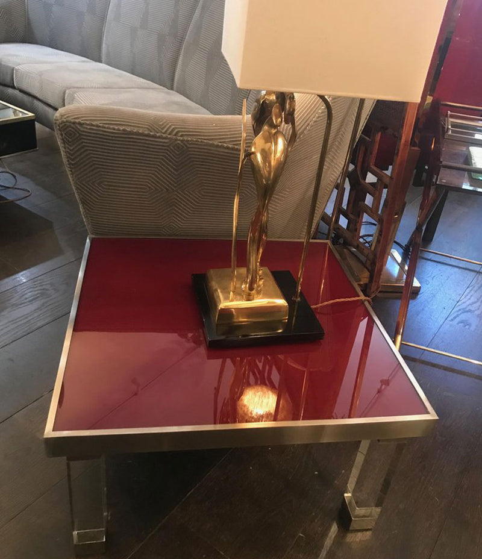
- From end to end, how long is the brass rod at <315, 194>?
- 1.1 feet
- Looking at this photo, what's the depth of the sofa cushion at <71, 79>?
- 8.5 feet
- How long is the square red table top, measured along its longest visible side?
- 1.9 feet
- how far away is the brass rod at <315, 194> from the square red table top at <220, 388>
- 1.2 feet
